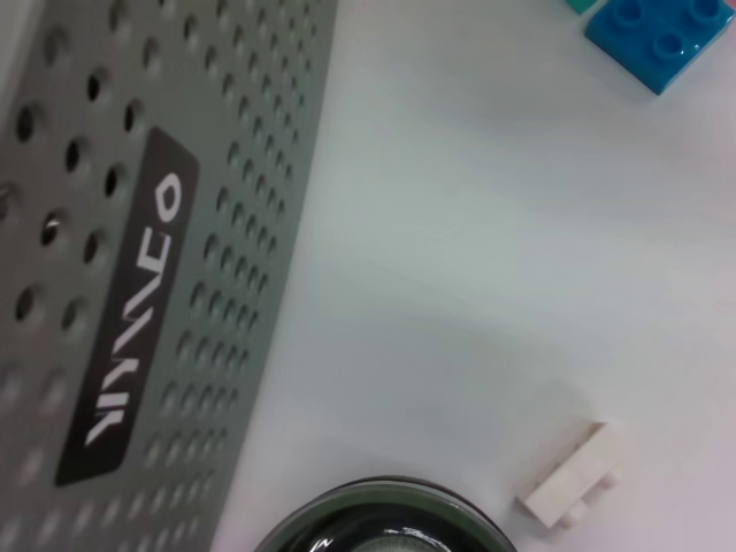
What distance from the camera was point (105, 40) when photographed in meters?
0.095

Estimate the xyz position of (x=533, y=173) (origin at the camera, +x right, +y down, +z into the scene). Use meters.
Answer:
(0.054, -0.034, 0.221)

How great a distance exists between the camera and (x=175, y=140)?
0.395 feet

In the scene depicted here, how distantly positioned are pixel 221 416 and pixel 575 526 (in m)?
0.105

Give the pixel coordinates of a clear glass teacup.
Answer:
[385,523]

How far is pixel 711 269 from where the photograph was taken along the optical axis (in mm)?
210

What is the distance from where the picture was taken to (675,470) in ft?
0.656

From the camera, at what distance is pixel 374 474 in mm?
209

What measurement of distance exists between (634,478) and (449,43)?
0.484ft

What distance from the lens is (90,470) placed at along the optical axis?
0.379 ft

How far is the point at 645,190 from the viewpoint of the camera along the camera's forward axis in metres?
0.216

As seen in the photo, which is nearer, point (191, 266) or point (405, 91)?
point (191, 266)

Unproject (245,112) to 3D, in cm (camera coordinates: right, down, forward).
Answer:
(-2.5, -3.7, 15.4)

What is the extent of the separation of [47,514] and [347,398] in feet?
0.379

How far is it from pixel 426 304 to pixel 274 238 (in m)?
0.055

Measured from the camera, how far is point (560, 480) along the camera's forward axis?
0.628 feet

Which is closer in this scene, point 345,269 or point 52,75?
point 52,75
